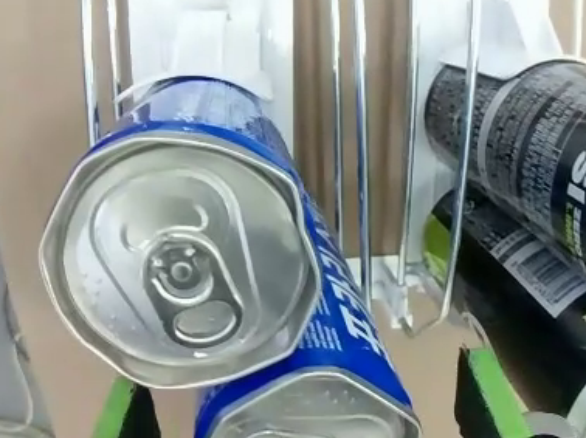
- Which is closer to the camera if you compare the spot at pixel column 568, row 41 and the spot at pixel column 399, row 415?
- The spot at pixel column 399, row 415.
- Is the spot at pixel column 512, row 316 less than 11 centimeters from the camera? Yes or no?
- No.
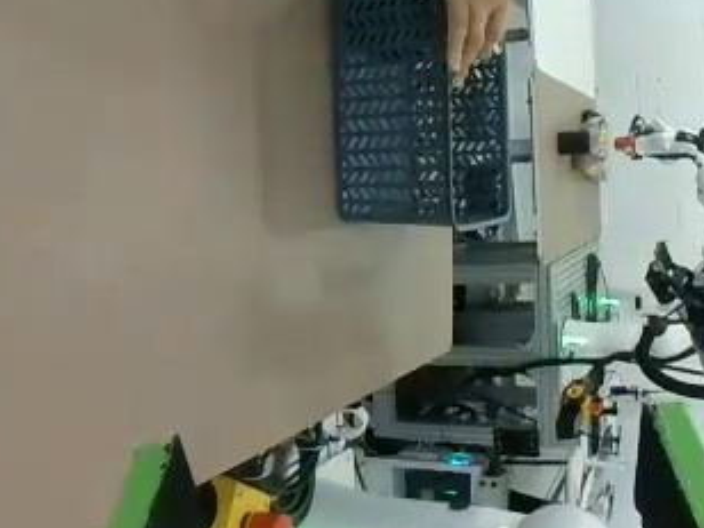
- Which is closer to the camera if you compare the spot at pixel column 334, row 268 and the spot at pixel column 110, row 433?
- The spot at pixel column 110, row 433.
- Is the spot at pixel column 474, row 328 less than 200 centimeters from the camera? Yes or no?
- No.
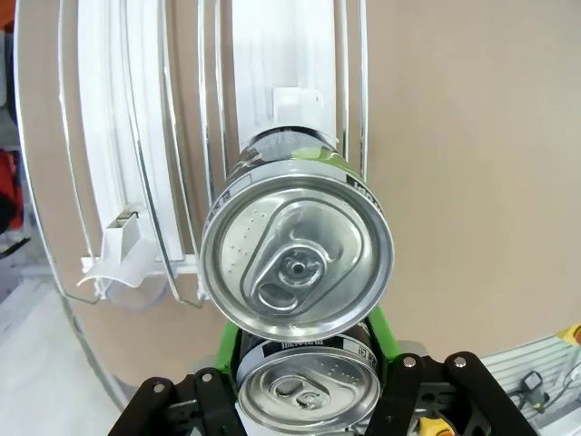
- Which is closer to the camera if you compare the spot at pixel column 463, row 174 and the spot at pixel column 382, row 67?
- The spot at pixel column 382, row 67.
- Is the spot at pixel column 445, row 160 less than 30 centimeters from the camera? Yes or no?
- Yes.
